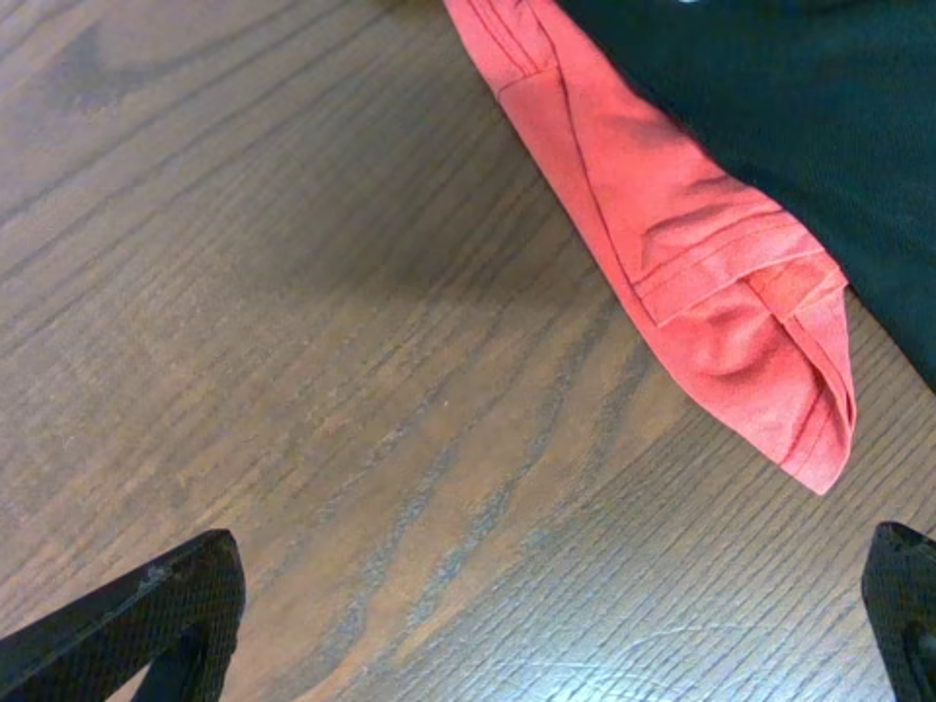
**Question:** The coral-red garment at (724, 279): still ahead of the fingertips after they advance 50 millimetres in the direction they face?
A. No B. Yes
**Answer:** B

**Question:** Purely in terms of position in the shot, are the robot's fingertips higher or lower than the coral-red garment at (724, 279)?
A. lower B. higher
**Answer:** A

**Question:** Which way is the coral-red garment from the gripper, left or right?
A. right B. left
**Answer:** A

